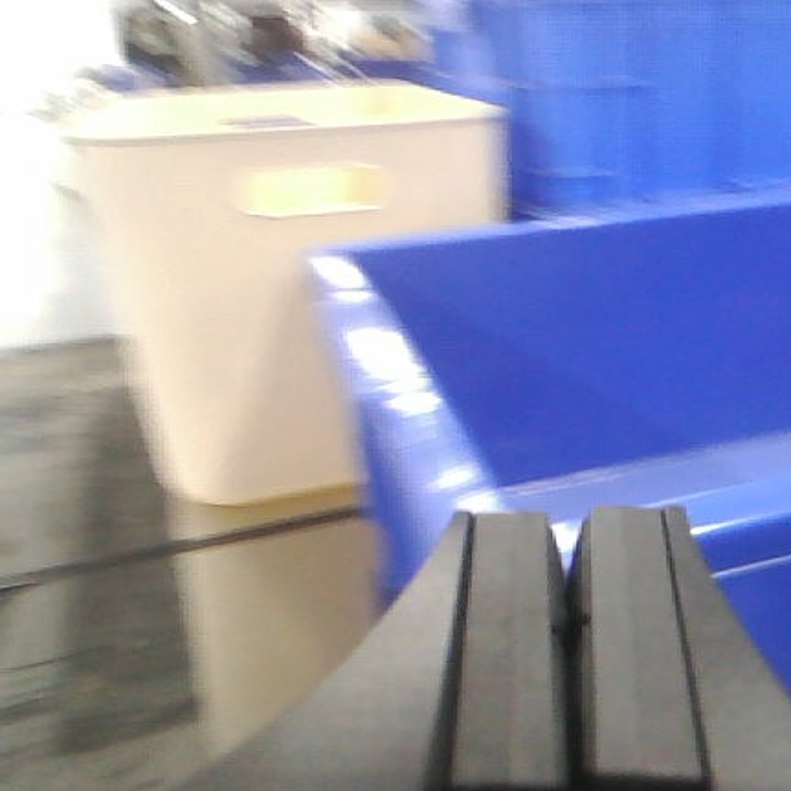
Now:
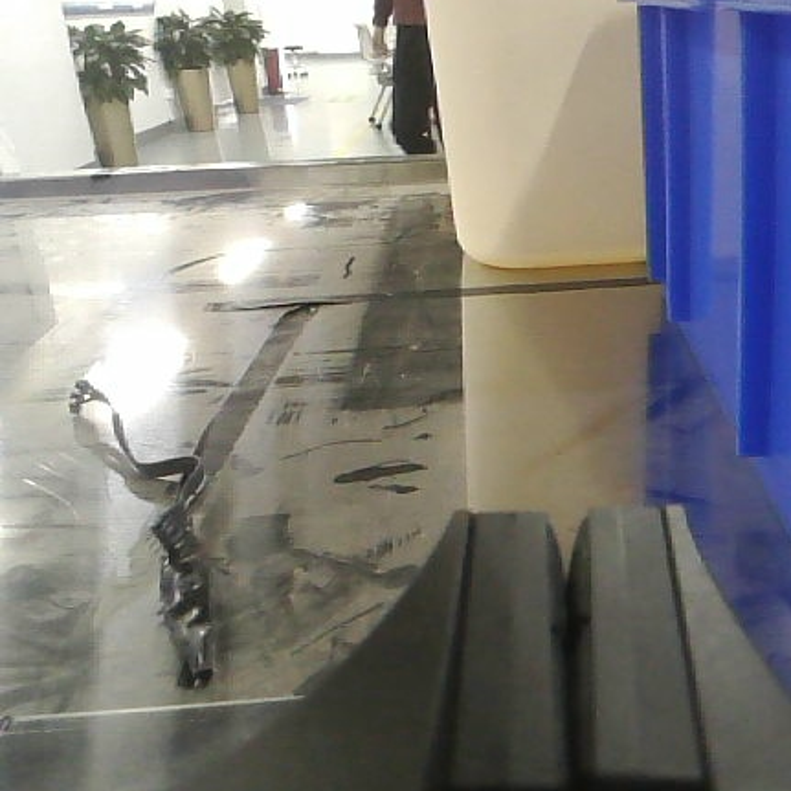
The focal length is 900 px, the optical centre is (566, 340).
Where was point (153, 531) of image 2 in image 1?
out of view
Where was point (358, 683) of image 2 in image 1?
on the gripper
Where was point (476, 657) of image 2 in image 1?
on the gripper
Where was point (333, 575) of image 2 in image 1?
out of view
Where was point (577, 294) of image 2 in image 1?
[300, 536]
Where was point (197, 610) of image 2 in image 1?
out of view
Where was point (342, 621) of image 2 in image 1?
out of view
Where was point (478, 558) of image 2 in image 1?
on the gripper
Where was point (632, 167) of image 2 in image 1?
[343, 399]
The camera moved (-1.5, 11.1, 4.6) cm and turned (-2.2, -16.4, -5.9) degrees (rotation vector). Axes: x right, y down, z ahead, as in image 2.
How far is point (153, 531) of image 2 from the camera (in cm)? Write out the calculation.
Same point in image 1: out of view, so can't triangulate
Depth ≈ 29.7 cm
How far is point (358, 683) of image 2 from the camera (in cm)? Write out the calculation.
Same point in image 1: it moves with the camera, so can't triangulate
Depth ≈ 7.8 cm
